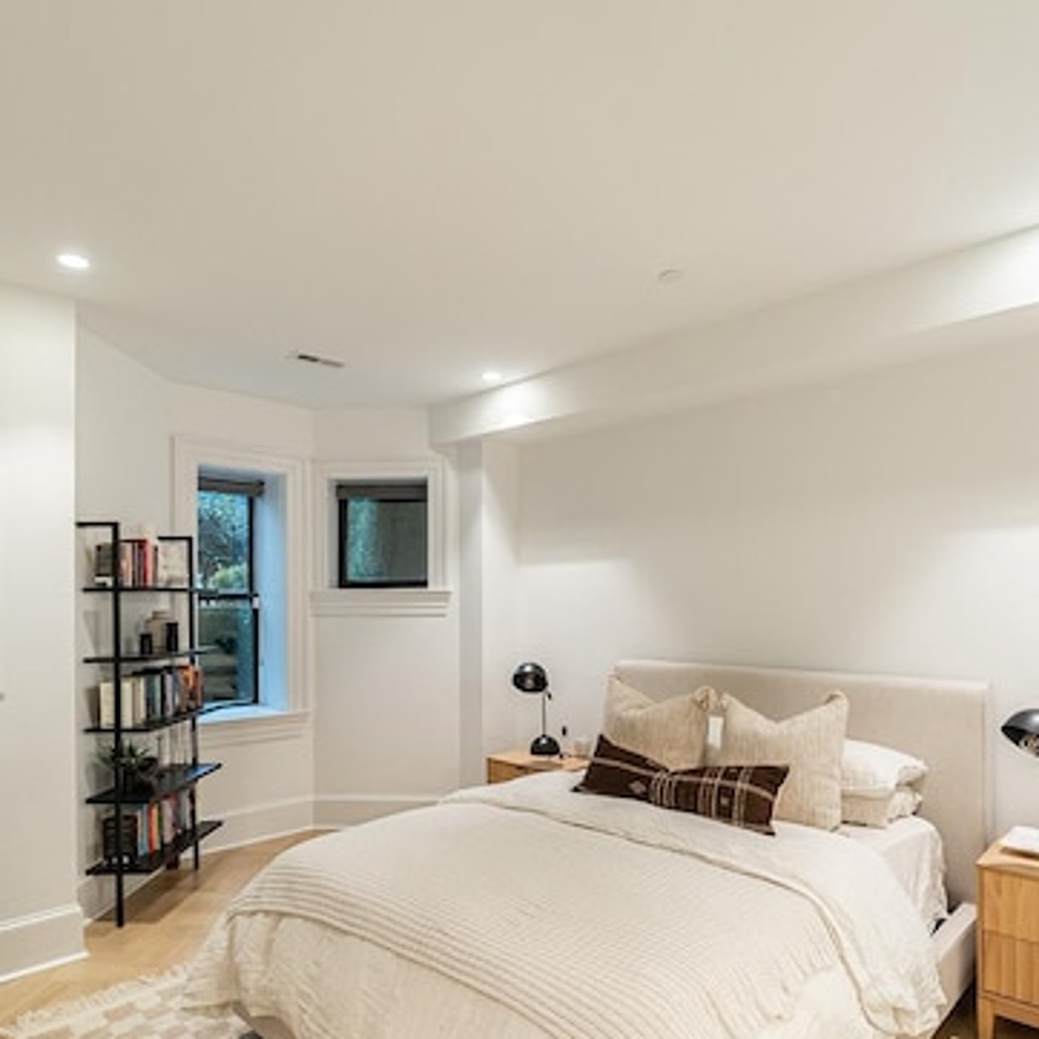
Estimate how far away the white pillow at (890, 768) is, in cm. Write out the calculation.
Endpoints: (842, 768), (927, 768)
Actual size ~ 31.4 cm
Size in pixels = 927 - 842 = 85 px
Focal length ~ 770 px
Distance = focal length * actual size / size in pixels = 770 * 31.4 / 85 = 284.4 cm
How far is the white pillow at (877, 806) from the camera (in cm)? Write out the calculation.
Endpoints: (842, 810), (921, 801)
Actual size ~ 28.7 cm
Size in pixels = sqrt((921 - 842)**2 + (810 - 801)**2) = 80 px
Distance = focal length * actual size / size in pixels = 770 * 28.7 / 80 = 276.2 cm
